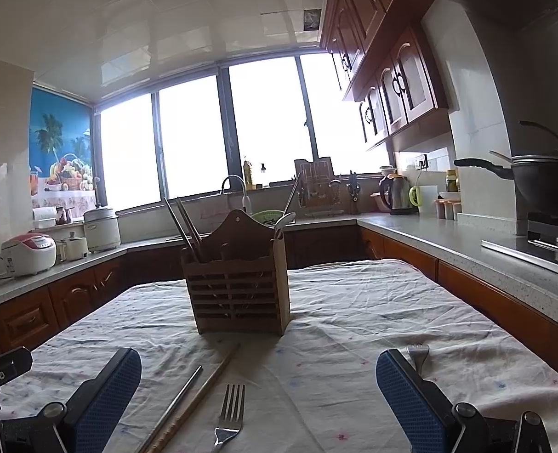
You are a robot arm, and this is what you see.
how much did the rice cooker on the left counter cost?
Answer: can't tell from the photo
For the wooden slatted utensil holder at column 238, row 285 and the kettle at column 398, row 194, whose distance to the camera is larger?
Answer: kettle
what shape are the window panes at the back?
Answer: tall rectangles
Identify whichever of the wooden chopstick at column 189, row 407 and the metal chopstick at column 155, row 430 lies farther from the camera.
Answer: wooden chopstick
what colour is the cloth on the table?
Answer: mostly white
